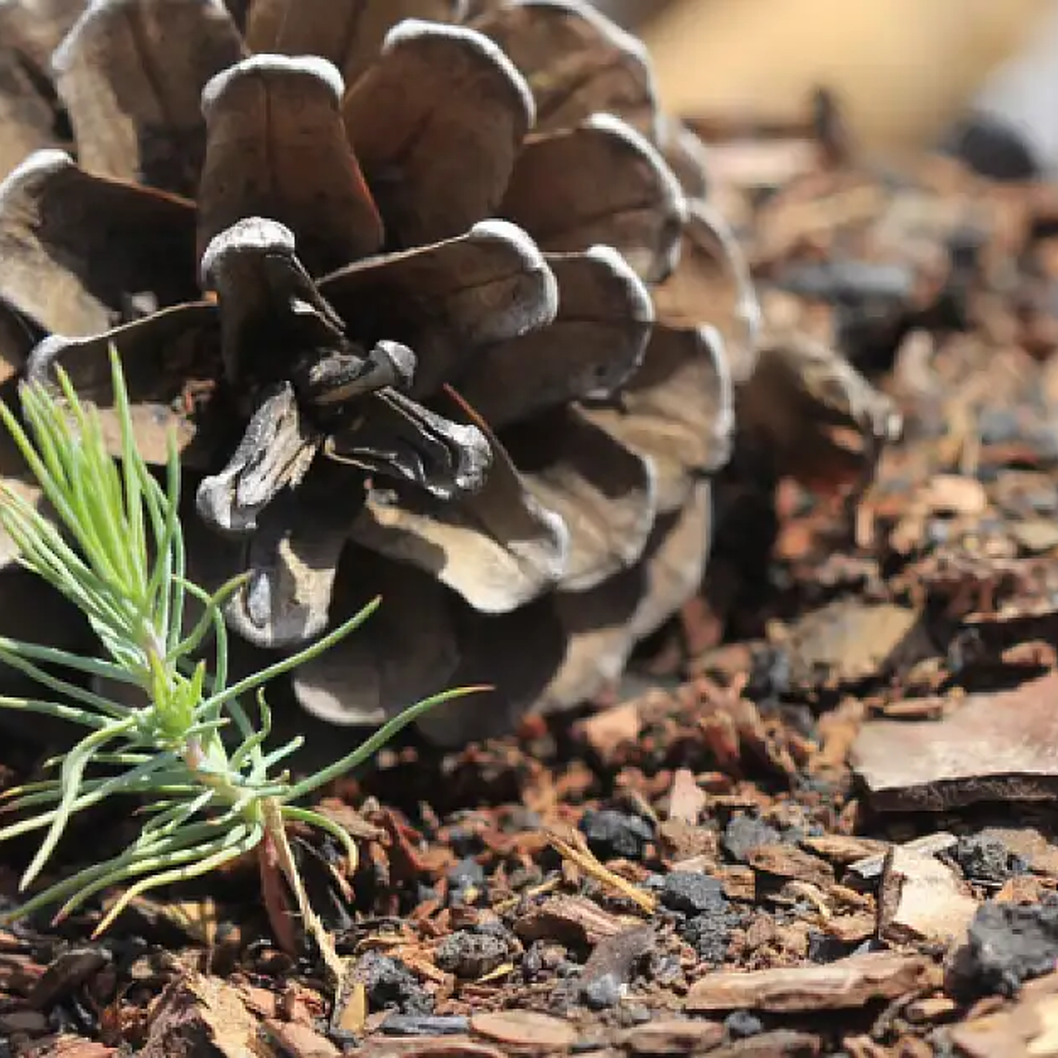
Operator: Tell me the actual length of the wood chip @ (811, 986).
Robot: 2 cm
Operator: How far away from the viewer does the wood chip @ (811, 986) sit?
Robot: 20 cm
